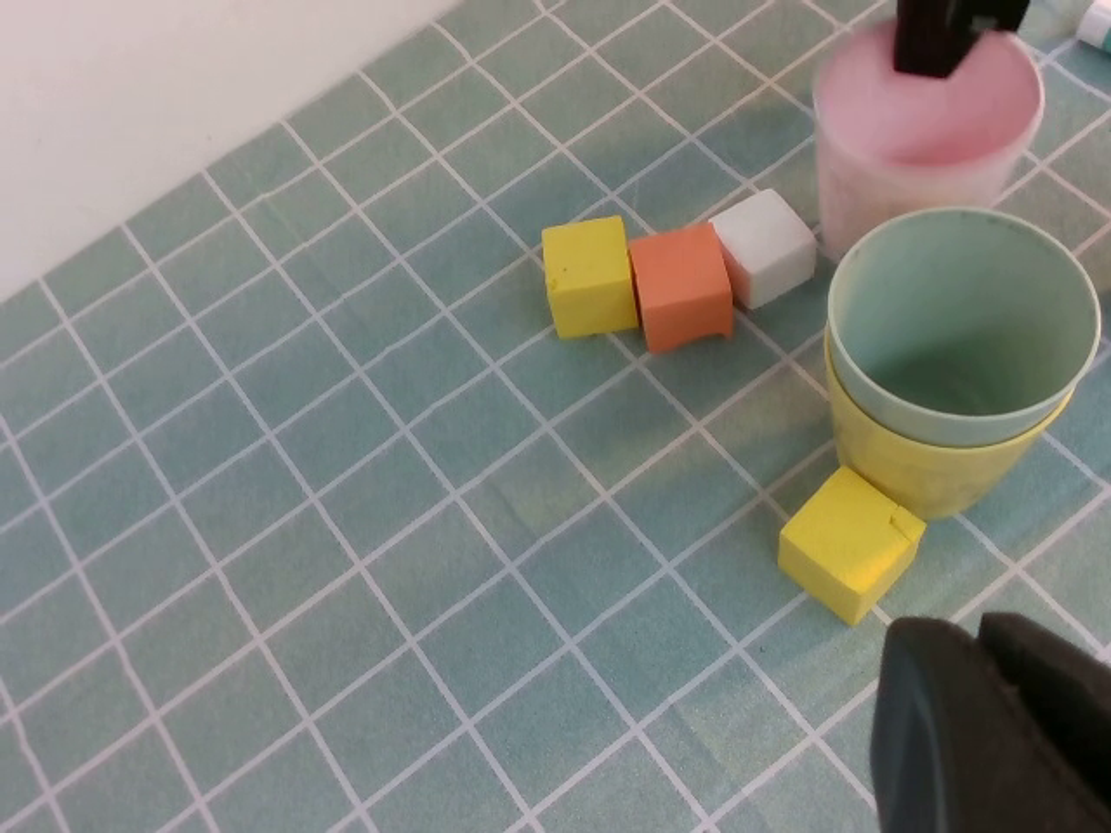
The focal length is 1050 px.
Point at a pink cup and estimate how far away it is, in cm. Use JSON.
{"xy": [908, 143], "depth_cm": 42.3}
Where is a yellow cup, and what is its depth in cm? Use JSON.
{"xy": [934, 481], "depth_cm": 35.3}
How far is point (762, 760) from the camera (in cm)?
37.6
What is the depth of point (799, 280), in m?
0.468
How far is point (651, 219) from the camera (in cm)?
50.6
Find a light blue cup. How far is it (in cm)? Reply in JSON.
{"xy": [966, 313], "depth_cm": 37.7}
